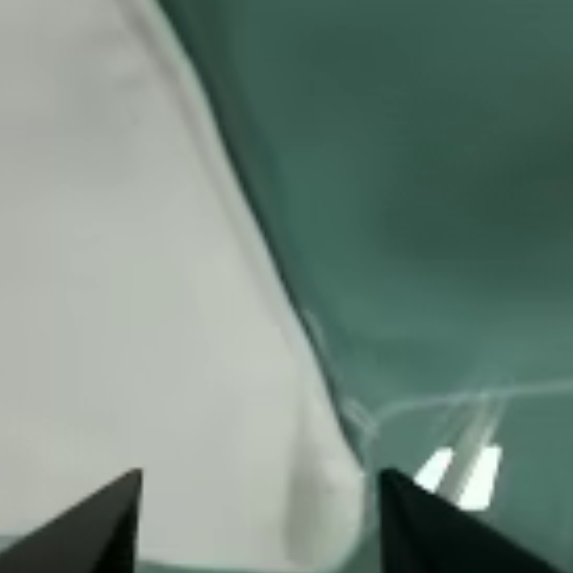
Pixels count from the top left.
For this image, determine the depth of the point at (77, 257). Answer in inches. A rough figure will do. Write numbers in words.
Ten inches.

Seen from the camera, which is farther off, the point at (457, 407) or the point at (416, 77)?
The point at (457, 407).

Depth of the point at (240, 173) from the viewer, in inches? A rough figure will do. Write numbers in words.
Nine inches.

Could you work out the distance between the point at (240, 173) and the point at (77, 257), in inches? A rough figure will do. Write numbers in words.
Three inches.

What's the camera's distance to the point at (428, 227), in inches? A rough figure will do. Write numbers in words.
Eight inches.

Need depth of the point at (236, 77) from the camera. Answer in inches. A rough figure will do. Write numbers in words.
Eight inches.

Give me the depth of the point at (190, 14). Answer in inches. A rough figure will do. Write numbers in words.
Eight inches.

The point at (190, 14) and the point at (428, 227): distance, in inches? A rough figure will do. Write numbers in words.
Three inches.

